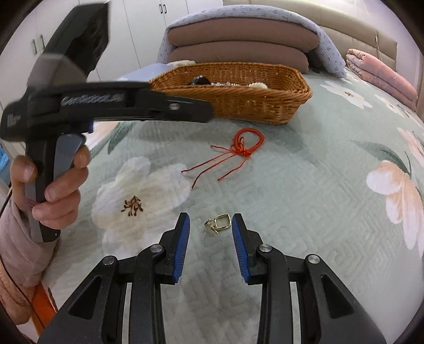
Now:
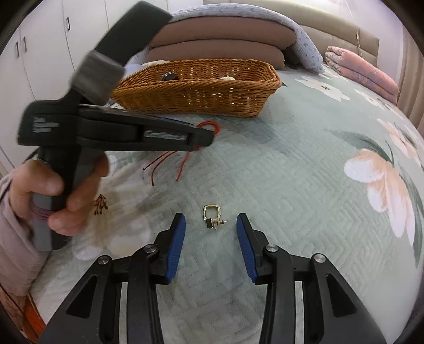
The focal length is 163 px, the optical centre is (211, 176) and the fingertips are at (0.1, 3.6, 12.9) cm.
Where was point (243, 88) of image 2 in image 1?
[277, 98]
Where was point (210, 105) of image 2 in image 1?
[242, 111]
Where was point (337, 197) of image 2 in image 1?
[359, 208]
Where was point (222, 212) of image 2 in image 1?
[258, 219]
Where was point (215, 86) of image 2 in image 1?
[250, 94]
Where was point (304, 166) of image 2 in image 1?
[331, 176]
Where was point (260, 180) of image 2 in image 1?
[292, 190]
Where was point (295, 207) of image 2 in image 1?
[322, 216]
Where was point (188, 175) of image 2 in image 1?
[224, 181]
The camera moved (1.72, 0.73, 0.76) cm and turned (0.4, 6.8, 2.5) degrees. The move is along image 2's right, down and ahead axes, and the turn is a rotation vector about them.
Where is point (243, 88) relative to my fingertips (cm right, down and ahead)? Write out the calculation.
Same point in image 1: (277, 98)
Lens distortion: too large to triangulate
Estimated depth ~ 16.9 cm
Right of the camera ~ 3.8 cm
Down from the camera ~ -10.3 cm
From the fingertips = (right, down, depth) - fingertips = (3.8, -10.3, 16.9) - (0.1, 3.6, 12.9) = (3.7, -13.9, 4.0) cm
If I closed now, would that point be between the fingertips? no
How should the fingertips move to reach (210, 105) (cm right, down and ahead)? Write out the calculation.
Same point in image 1: (242, 111)
Lens distortion: too large to triangulate
Estimated depth ~ 21.3 cm
Right of the camera ~ -0.2 cm
Down from the camera ~ -9.9 cm
From the fingertips = (right, down, depth) - fingertips = (-0.2, -9.9, 21.3) - (0.1, 3.6, 12.9) = (-0.3, -13.5, 8.4) cm
If I closed now, would that point be between the fingertips? no
